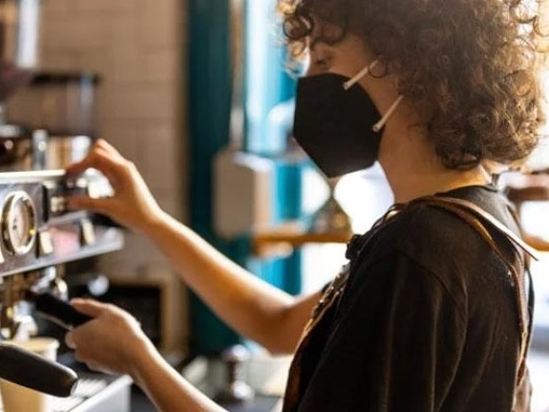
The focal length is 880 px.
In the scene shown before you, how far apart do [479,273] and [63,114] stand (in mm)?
1145

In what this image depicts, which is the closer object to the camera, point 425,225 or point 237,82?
point 425,225

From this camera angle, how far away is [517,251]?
0.86m

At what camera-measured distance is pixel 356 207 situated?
1.72 metres

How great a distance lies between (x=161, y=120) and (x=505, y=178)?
76cm

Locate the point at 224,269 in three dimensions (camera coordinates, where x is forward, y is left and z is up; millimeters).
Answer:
(1246, 70, -89)

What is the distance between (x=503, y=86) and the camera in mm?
887

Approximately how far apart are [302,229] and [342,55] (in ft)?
2.67

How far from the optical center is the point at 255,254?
1.72m

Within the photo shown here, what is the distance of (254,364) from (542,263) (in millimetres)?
625

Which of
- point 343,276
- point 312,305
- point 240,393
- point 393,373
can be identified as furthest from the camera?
point 240,393

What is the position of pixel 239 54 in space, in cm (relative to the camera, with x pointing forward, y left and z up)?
(186, 7, 32)

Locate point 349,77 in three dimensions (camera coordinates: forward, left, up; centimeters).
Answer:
(95, -8, 14)

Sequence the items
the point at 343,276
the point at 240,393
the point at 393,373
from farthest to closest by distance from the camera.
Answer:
the point at 240,393
the point at 343,276
the point at 393,373

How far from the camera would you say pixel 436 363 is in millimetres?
773

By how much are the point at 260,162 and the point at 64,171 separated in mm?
815

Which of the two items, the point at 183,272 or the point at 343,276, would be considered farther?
the point at 183,272

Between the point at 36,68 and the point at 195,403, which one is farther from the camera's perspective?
the point at 36,68

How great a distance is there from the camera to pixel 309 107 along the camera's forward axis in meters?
1.00

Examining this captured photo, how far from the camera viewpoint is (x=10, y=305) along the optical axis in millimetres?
995

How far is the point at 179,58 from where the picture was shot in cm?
191

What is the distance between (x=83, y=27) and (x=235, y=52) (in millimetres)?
367

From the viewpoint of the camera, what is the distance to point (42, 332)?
138 centimetres
